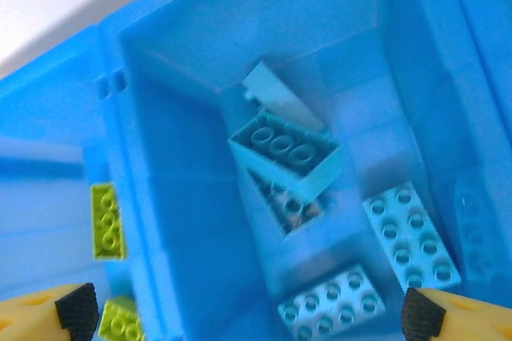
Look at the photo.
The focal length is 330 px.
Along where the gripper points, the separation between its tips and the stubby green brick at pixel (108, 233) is 158 mm.
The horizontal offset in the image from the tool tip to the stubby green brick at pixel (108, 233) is 117 mm to the left.
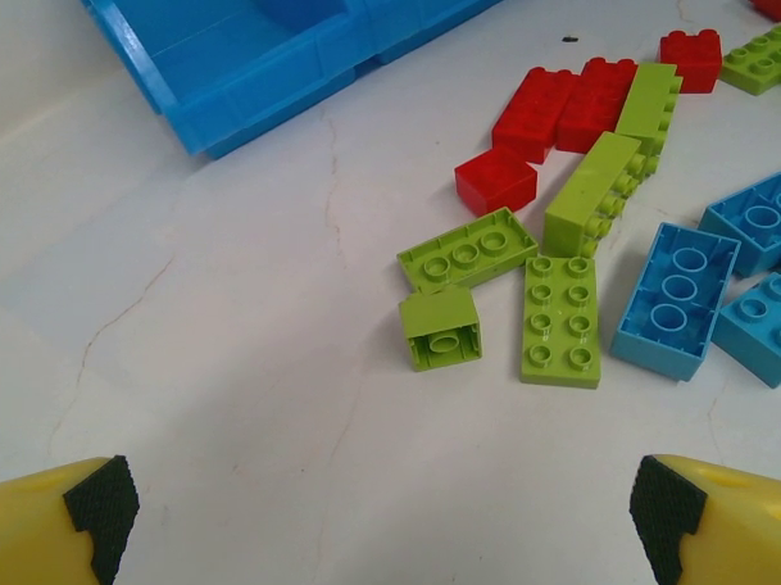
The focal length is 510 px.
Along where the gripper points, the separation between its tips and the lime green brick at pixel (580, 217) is 150 mm.
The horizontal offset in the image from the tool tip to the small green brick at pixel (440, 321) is 27 mm to the right.
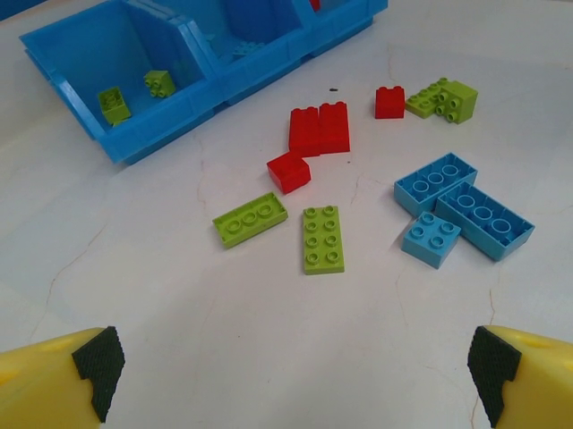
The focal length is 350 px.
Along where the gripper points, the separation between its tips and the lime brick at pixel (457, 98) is 304 mm.
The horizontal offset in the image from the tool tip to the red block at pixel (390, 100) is 111 mm to the right.
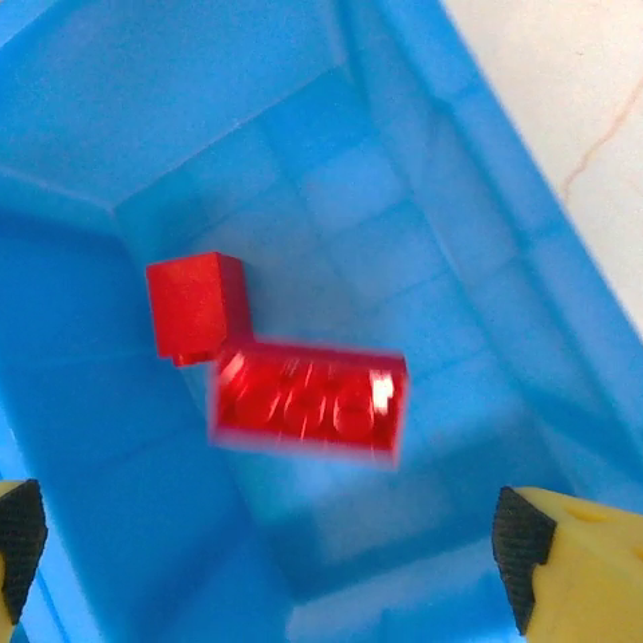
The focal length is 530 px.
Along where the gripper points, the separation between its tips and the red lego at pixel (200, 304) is 119 mm.
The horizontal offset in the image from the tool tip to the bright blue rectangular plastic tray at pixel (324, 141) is 24 mm to the right.
